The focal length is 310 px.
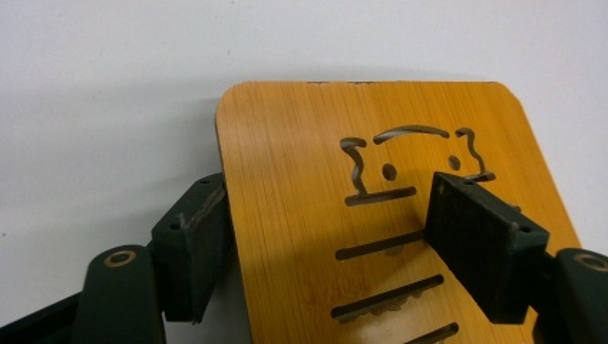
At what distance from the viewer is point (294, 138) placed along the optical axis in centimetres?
9.1

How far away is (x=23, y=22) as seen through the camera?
117 mm

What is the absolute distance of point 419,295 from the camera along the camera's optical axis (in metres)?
0.086

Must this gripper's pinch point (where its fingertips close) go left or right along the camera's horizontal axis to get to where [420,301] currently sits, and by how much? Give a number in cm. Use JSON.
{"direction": "right", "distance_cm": 2.3}

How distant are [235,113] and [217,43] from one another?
0.058 m

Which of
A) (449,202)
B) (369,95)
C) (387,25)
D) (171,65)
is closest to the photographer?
(449,202)

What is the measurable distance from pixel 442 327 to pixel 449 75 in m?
0.113

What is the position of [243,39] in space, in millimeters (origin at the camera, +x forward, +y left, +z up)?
(133, 26, 57)

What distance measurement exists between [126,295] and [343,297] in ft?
0.165

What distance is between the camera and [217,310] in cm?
10.1

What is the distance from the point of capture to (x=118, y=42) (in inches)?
4.81

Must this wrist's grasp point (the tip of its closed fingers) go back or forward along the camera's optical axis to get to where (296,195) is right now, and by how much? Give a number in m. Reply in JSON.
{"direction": "back", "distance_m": 0.028}

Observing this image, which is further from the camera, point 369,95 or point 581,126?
point 581,126

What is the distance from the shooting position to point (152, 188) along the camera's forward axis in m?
0.110

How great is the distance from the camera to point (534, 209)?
0.354 feet

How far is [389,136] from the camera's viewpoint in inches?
3.90

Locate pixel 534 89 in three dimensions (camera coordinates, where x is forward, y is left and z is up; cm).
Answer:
(15.5, -11.6, 4.2)

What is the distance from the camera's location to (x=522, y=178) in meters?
0.112

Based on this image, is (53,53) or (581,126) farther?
(581,126)

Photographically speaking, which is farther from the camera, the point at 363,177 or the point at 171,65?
the point at 171,65

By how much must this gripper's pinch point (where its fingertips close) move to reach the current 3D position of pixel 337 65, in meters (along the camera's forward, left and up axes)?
(0.024, -0.005, 0.055)

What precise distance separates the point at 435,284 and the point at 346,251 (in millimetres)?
28

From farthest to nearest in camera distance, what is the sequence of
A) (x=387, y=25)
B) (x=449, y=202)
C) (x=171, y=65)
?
(x=387, y=25) > (x=171, y=65) > (x=449, y=202)

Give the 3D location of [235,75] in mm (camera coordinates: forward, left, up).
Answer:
(127, 28, 40)

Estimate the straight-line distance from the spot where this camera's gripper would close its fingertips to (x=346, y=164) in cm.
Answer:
2.4

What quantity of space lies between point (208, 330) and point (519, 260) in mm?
90

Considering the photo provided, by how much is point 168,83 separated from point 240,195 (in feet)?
0.220
